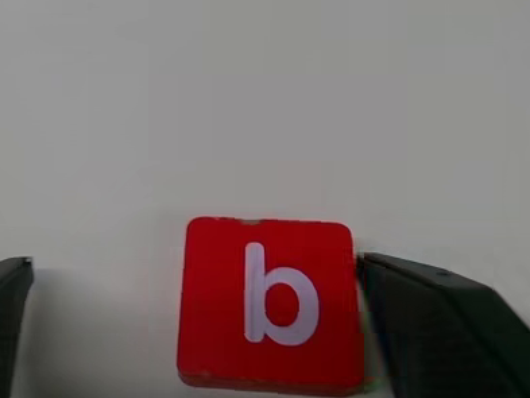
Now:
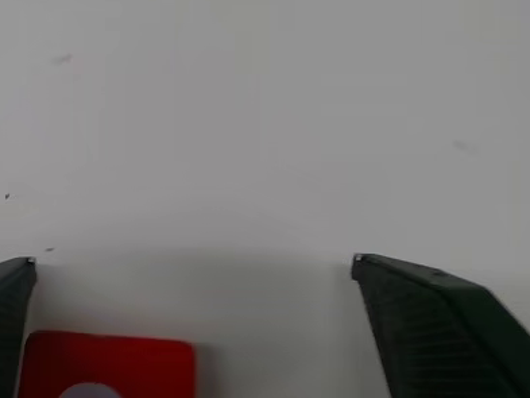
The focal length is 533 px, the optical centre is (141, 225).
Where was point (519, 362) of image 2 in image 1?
on the gripper
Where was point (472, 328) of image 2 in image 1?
on the gripper
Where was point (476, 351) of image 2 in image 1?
on the gripper
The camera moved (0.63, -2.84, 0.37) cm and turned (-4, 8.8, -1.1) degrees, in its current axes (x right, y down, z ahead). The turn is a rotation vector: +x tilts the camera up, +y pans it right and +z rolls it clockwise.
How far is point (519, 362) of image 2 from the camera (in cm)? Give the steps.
Match in image 1: it moves with the camera, so can't triangulate
Depth: about 6.3 cm
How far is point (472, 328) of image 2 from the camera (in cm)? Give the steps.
Match in image 1: it moves with the camera, so can't triangulate
Depth: about 6.9 cm
